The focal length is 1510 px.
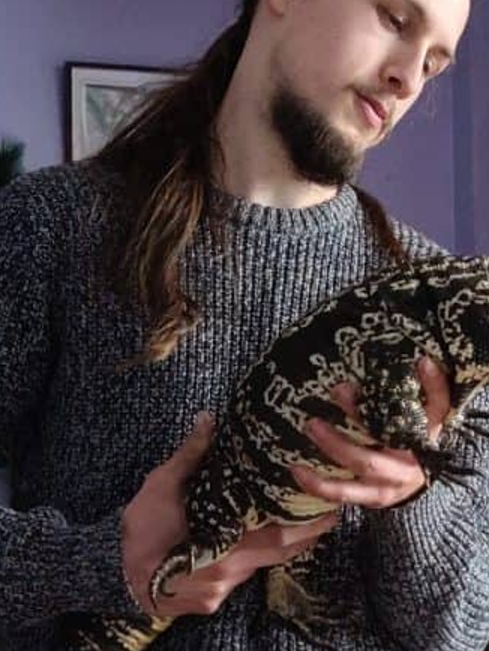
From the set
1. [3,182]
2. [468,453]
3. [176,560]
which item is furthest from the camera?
[3,182]

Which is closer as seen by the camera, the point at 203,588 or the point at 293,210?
the point at 203,588

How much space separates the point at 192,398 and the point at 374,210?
26 cm

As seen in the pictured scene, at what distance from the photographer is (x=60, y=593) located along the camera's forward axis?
1.03 meters

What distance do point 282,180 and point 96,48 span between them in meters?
2.61

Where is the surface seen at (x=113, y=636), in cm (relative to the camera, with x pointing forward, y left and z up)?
(105, 9, -22)

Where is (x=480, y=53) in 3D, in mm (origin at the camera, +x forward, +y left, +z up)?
(3896, -600, 685)

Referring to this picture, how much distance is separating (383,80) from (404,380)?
270 mm

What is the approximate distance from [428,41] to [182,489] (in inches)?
16.3

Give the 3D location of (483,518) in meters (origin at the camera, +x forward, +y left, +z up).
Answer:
(1.19, -0.19, -0.15)

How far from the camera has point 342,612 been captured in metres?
1.10

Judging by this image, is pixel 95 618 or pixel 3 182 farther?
pixel 3 182

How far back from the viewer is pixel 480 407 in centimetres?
124

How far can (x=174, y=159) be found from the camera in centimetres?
121

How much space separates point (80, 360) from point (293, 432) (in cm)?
19

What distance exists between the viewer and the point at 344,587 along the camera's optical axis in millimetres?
1119

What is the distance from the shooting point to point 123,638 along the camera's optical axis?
104 cm

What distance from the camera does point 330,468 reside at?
102 centimetres

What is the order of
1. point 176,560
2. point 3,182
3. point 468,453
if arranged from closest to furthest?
point 176,560, point 468,453, point 3,182

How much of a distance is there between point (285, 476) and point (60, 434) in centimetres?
21

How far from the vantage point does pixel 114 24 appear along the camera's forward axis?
3.77 metres

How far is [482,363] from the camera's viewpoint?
106 centimetres

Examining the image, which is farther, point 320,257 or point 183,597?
point 320,257
